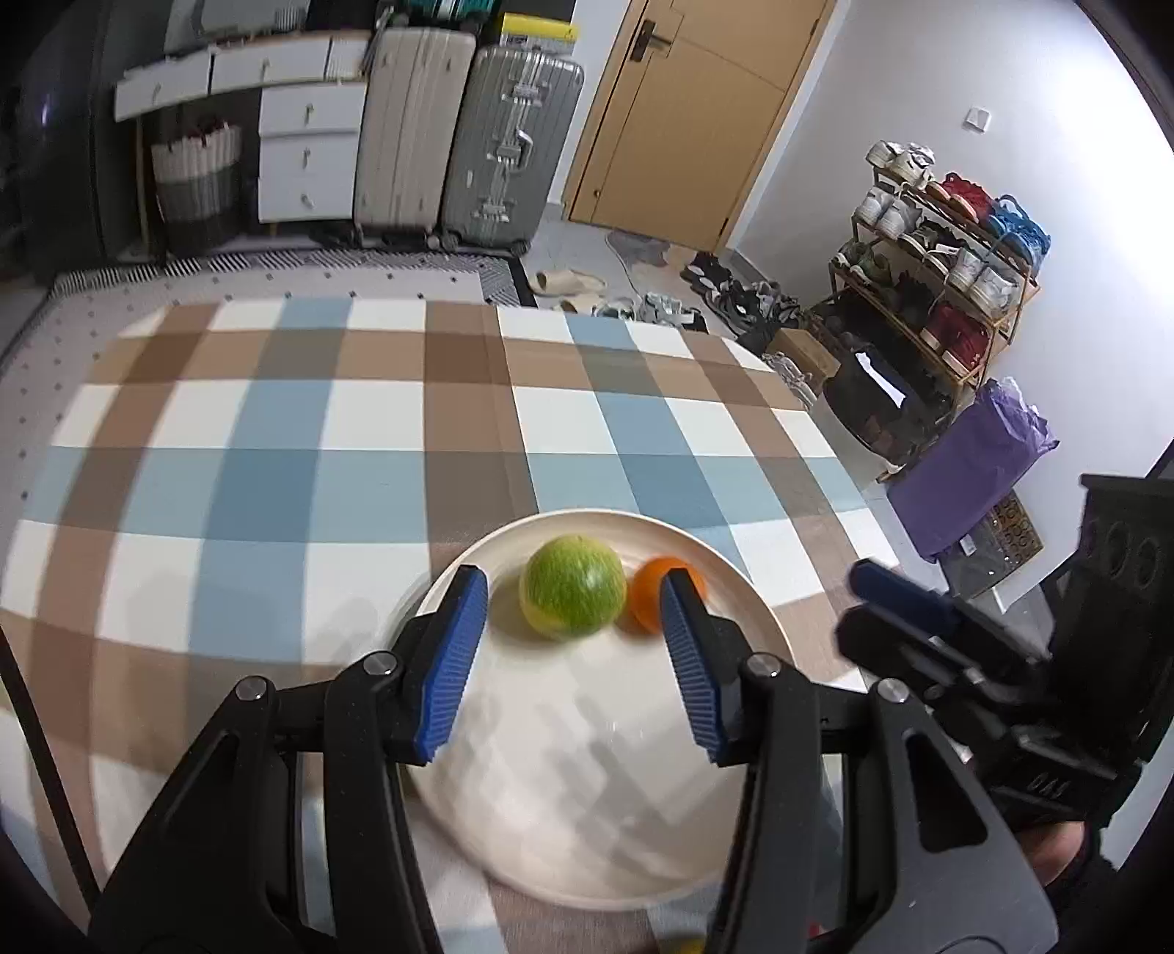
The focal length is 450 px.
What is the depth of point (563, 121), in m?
1.38
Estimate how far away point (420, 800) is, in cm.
16.1
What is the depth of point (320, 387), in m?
0.31
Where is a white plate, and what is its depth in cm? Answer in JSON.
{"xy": [734, 587], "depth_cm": 26.9}
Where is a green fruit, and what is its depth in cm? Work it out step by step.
Position in the image: (574, 585)
Endpoints: (573, 534), (573, 638)
Apparent size = 638 - 534 = 104 px
Physical size ≈ 5.1 cm
Depth = focal length × physical size / apparent size = 450 × 5.1 / 104 = 22.1 cm
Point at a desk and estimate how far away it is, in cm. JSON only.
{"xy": [293, 454], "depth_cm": 26.5}
